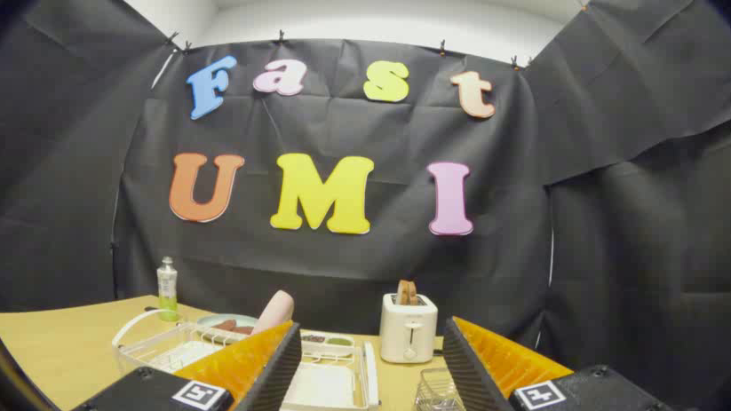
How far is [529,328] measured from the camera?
2.866 ft

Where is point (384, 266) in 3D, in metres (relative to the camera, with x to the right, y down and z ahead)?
(0.060, 0.228, 0.911)

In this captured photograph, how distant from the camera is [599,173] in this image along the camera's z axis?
0.681 m

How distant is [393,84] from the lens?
106.8 cm

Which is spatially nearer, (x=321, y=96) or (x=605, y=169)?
(x=605, y=169)

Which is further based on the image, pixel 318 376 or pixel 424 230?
pixel 424 230

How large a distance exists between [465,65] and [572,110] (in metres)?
0.551

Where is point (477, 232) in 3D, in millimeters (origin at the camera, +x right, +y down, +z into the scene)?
(396, 107, 958)

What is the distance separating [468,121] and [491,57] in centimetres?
51.6

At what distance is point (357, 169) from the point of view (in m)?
0.986

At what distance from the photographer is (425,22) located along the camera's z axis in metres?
1.173

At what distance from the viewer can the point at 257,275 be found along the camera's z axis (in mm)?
884

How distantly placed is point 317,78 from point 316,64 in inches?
3.81

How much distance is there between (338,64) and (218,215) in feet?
2.757

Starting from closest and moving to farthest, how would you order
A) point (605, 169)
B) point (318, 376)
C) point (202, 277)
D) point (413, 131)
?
point (318, 376), point (605, 169), point (202, 277), point (413, 131)

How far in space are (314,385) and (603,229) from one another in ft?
2.996

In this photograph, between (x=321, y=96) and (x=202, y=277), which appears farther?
(x=321, y=96)

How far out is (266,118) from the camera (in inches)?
39.39

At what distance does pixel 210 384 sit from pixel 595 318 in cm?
100.5

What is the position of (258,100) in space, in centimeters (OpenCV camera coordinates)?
(-42.6, -48.0, 101.4)

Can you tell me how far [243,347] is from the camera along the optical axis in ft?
0.337

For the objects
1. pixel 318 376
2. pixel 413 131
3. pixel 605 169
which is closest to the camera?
pixel 318 376

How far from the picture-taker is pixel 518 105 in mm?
1051
